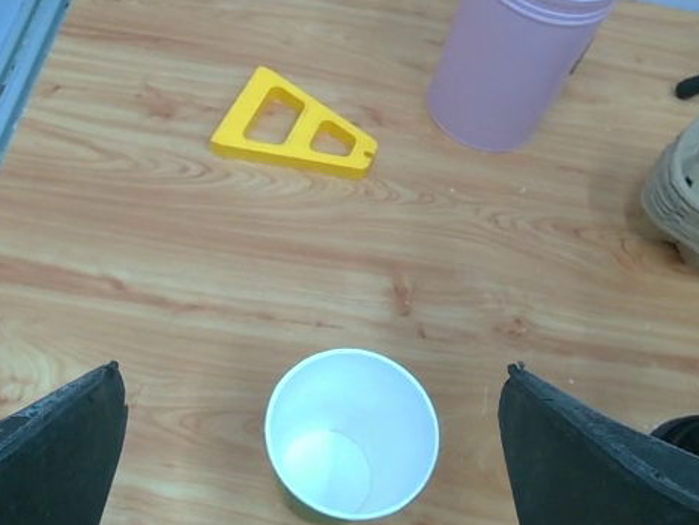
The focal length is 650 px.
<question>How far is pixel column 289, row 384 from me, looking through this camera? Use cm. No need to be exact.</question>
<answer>34 cm.</answer>
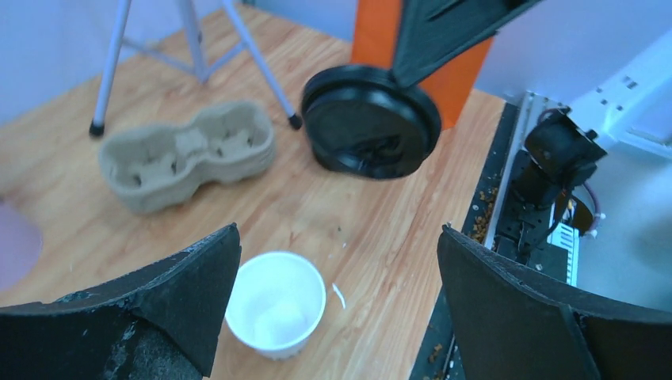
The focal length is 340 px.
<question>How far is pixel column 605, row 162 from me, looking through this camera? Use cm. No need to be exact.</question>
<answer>62 cm.</answer>
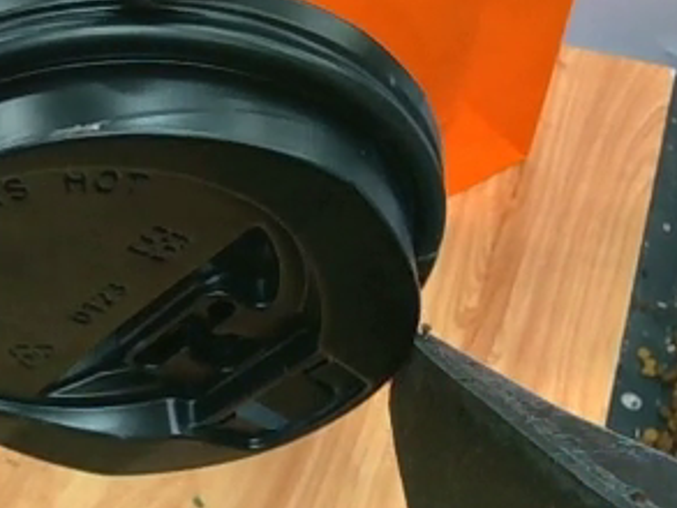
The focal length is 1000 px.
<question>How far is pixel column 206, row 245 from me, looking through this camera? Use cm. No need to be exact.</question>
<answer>12 cm.</answer>
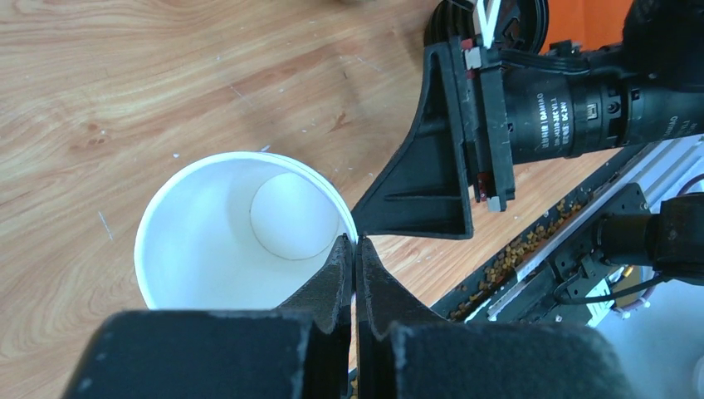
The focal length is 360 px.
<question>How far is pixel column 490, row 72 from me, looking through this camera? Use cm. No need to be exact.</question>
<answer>17 cm.</answer>
